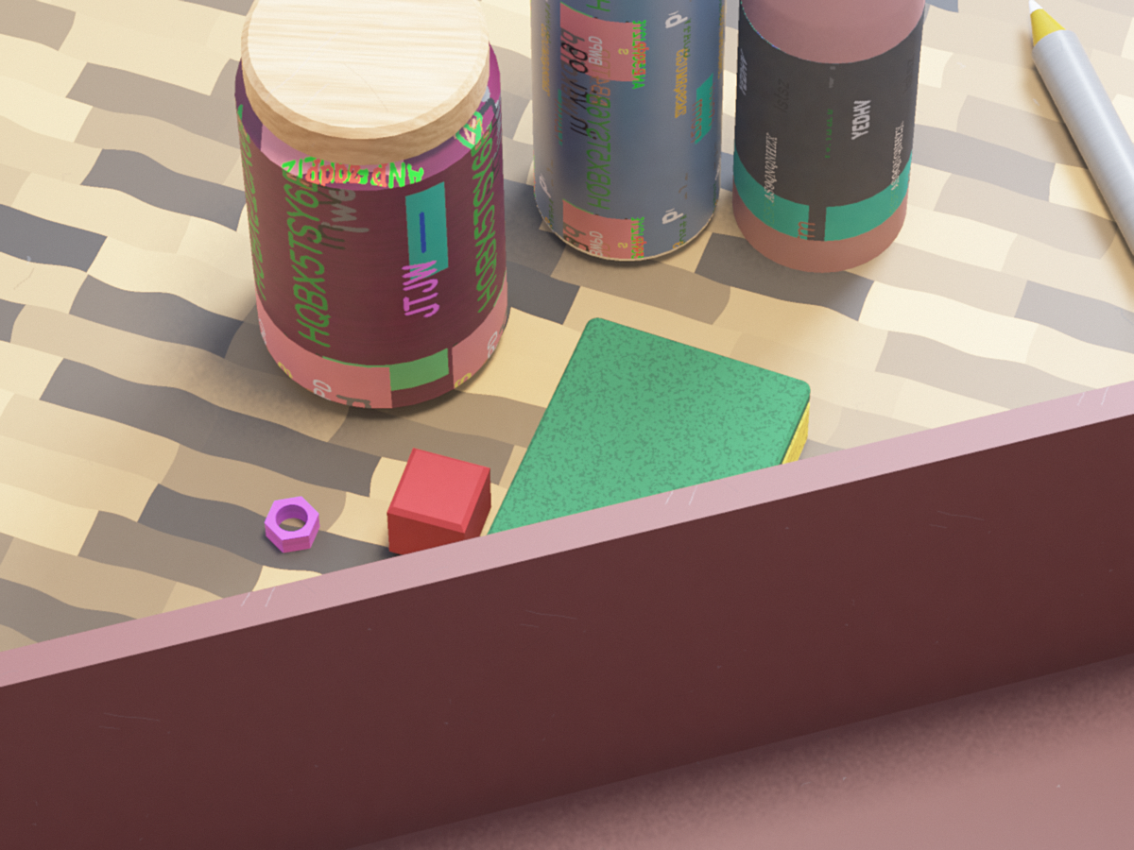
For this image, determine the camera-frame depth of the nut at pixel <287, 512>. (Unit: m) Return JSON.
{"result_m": 1.26}
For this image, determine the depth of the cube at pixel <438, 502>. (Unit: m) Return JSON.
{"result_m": 1.24}
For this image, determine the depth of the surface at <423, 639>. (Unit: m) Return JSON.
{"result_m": 1.13}
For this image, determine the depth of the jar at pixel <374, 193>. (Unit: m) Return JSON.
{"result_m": 1.20}
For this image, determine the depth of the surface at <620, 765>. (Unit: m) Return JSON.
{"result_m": 1.21}
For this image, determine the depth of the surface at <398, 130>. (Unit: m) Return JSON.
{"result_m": 1.19}
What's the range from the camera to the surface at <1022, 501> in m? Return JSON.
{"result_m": 1.16}
